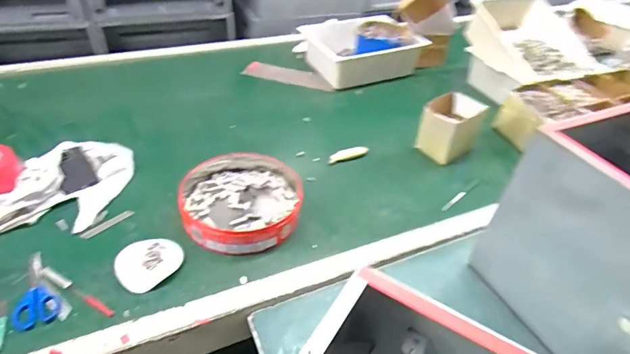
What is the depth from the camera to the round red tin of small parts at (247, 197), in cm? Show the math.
Edges: (176, 201), (302, 201)
Actual size across the line of sight ≈ 28.8 cm
Size in pixels = 302 − 176 = 126 px
Focal length ≈ 410 px
Depth = focal length × actual size ÷ size in pixels = 410 × 28.8 ÷ 126 = 93.7 cm
